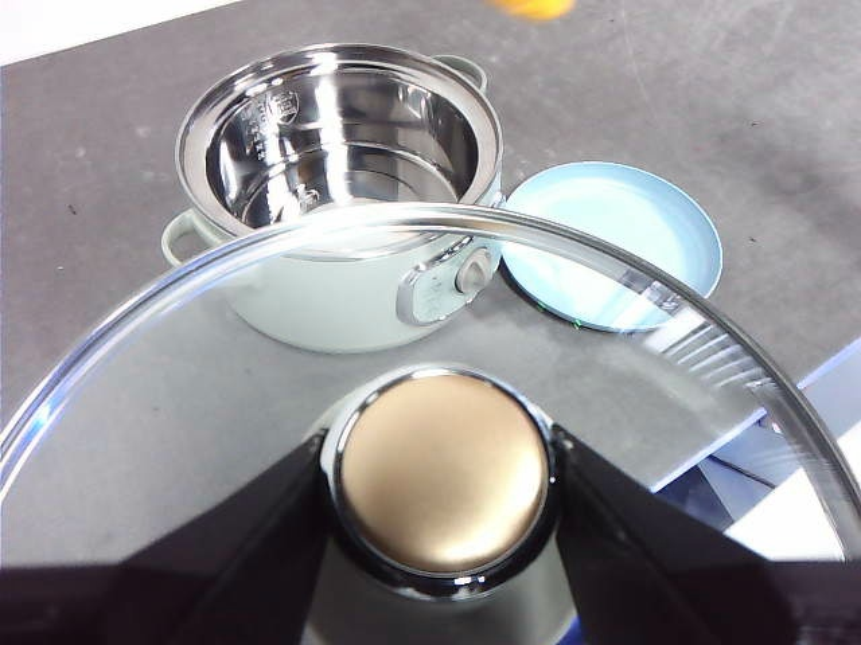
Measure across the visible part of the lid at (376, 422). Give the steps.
True size ~ 19.6 cm
Opposite edges: (10, 422), (821, 422)
Apparent size = 821 - 10 = 811 px
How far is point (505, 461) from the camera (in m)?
0.101
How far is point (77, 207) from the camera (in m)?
0.591
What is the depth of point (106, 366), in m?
0.160
